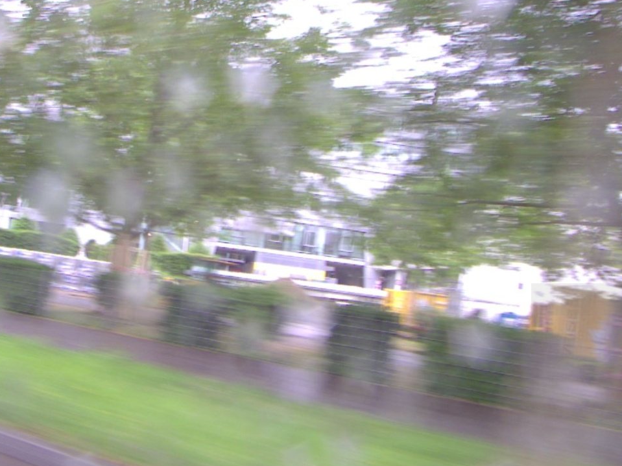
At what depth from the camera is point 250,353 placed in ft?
47.8

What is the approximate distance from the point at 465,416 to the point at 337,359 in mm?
2802

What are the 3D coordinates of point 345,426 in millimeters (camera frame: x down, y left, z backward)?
(2317, -422, -7915)

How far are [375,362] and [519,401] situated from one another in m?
2.79

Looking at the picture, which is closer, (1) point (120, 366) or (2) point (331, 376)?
(1) point (120, 366)

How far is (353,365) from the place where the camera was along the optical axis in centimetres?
1351

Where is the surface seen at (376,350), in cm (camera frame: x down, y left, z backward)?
(235, -133, -1347)

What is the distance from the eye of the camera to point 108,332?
1619 centimetres

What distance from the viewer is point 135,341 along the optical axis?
14.9 meters

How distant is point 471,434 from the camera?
9408 millimetres

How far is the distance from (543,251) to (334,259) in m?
59.9

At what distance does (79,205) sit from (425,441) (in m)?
21.9

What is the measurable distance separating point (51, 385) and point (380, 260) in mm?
35312

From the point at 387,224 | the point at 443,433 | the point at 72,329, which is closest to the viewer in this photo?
the point at 443,433

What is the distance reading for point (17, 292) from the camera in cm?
1783

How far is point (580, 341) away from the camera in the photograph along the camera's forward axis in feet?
17.7

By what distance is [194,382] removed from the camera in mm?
9927

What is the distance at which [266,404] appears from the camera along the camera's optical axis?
9.09 meters

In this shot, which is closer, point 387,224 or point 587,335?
point 587,335

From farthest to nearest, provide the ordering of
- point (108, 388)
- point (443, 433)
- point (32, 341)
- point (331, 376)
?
point (331, 376), point (32, 341), point (443, 433), point (108, 388)

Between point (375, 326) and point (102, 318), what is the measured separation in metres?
10.1

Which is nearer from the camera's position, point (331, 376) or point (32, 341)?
point (32, 341)

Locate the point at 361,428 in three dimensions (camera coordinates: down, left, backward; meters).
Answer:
(2.39, -0.64, -8.15)
